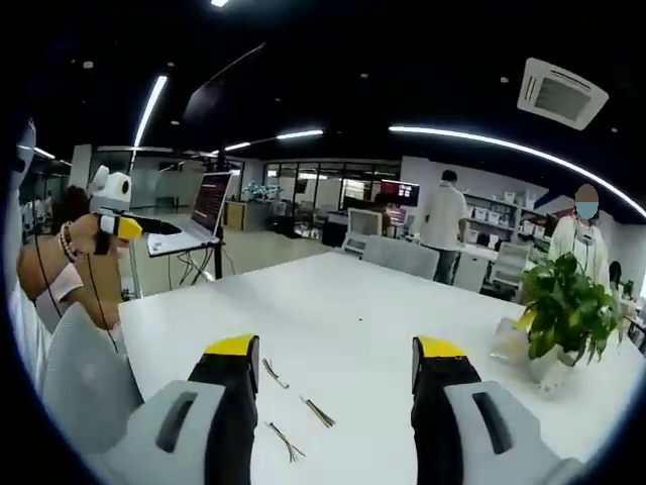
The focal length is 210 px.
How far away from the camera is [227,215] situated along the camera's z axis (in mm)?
5032

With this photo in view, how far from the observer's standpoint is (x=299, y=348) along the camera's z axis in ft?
1.481

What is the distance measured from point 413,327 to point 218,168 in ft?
3.143

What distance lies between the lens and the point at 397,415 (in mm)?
278

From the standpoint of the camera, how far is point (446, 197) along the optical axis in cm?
217.6

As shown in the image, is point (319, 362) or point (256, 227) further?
point (256, 227)

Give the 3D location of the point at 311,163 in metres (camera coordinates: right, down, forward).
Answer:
(-0.524, -2.223, 5.437)

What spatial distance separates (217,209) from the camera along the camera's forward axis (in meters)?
0.681

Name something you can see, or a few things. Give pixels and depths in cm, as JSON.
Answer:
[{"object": "monitor", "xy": [214, 203], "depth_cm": 70.9}]

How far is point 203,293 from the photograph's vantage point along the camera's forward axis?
0.598 meters

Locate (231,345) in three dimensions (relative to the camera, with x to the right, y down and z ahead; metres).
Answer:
(-0.050, 0.050, 0.091)

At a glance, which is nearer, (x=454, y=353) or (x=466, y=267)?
(x=454, y=353)

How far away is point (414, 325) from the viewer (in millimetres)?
602

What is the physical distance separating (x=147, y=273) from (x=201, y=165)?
4.064 metres

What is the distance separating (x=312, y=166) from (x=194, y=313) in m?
5.420

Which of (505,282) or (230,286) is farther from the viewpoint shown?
(505,282)

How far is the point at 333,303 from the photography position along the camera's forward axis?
69.5 cm

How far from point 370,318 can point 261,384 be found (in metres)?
0.396
